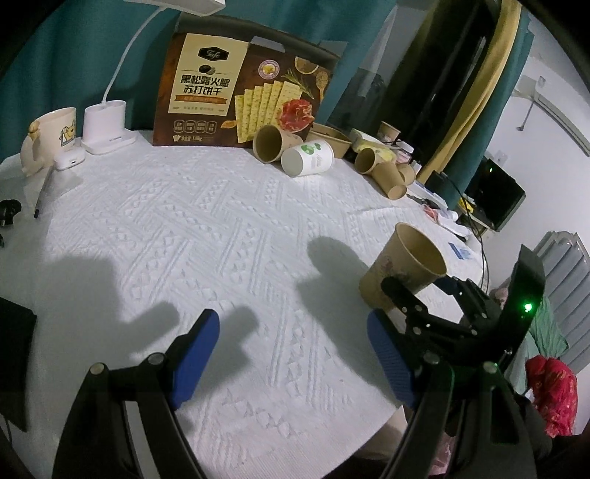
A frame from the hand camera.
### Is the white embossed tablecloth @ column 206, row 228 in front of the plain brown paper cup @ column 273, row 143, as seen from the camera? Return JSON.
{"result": true}

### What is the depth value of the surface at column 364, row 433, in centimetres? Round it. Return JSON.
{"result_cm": 14}

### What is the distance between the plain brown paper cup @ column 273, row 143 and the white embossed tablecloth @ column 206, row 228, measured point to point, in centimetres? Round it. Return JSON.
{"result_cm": 25}

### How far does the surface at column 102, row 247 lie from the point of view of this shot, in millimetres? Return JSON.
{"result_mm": 165}

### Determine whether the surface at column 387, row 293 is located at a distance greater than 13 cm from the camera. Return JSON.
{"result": true}

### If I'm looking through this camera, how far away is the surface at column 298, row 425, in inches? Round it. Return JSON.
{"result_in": 5}

